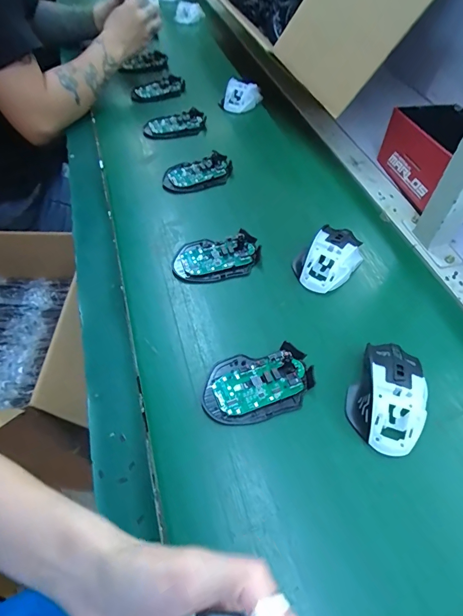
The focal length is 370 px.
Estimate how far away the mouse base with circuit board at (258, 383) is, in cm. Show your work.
Edges: (202, 402), (313, 370)
Actual size ≈ 12.0 cm
Size in pixels = √((313 − 202)² + (402 − 370)²) = 116 px
Depth = focal length × actual size ÷ size in pixels = 370 × 12.0 ÷ 116 = 38.3 cm
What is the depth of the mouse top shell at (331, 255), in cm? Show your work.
Edges: (351, 231), (306, 289)
Actual size ≈ 9.4 cm
Size in pixels = √((351 − 306)² + (289 − 231)²) = 73 px
Depth = focal length × actual size ÷ size in pixels = 370 × 9.4 ÷ 73 = 47.6 cm
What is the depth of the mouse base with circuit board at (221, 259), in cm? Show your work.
Edges: (172, 271), (261, 247)
Actual size ≈ 11.9 cm
Size in pixels = √((261 − 172)² + (271 − 247)²) = 92 px
Depth = focal length × actual size ÷ size in pixels = 370 × 11.9 ÷ 92 = 47.9 cm
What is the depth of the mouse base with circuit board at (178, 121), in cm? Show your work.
Edges: (143, 135), (206, 116)
Actual size ≈ 11.4 cm
Size in pixels = √((206 − 143)² + (135 − 116)²) = 66 px
Depth = focal length × actual size ÷ size in pixels = 370 × 11.4 ÷ 66 = 63.9 cm
